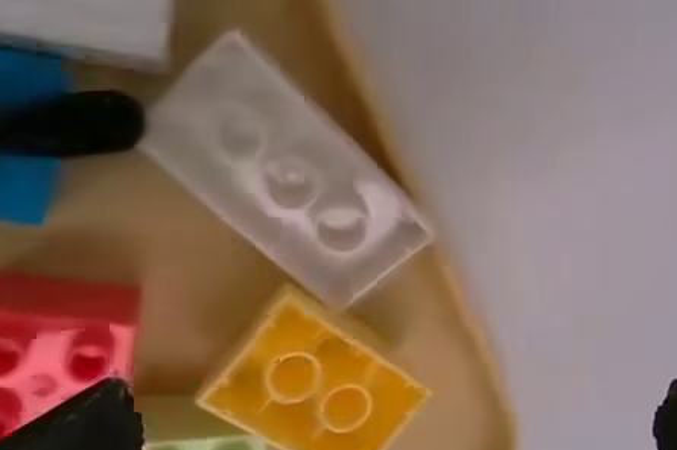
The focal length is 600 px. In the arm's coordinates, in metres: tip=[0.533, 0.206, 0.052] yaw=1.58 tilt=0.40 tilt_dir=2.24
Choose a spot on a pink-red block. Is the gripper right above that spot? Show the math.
Pink-red block: pixel (41, 354)
Where the gripper would land: (327, 302)
Error right in the image ≈ -0.060 m
Error up in the image ≈ -0.003 m
Image right, in the arm's axes = (cos(yaw), sin(yaw)) = (cos(1.58), sin(1.58)) = (-0.009, 1.000)
Image up, in the arm's axes = (-sin(yaw), cos(yaw)) = (-1.000, -0.009)
Move = error right · image right + error up · image up = -0.060 · (-0.009, 1.000) + (-0.003) · (-1.000, -0.009) = (0.004, -0.060) m
Goal = tip + move = (0.533, 0.206) + (0.004, -0.060) = (0.537, 0.146) m
Distance to move = √(0.004² + (-0.060)²) = 0.060 m
Lined up (within 0.02 m)? 0.060 ≥ 0.02, so no
